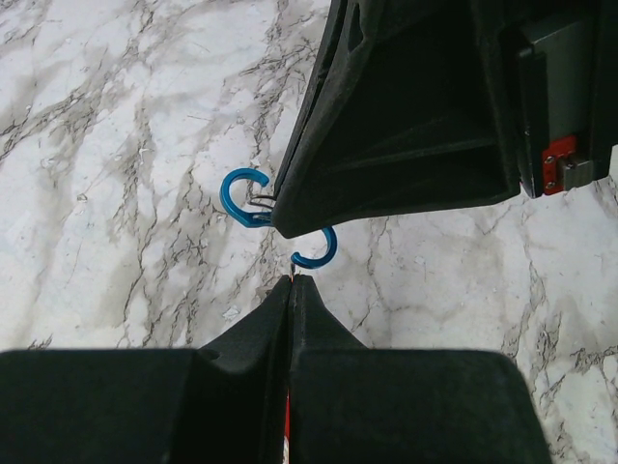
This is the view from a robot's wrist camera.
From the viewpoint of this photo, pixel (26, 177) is 28.5cm away.
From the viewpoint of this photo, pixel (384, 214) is 12.9cm away.
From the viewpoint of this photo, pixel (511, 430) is 2.9cm away.
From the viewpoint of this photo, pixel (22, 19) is 34.8cm away.
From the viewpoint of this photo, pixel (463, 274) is 28.0cm away.
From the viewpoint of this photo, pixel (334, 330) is 9.0cm away.
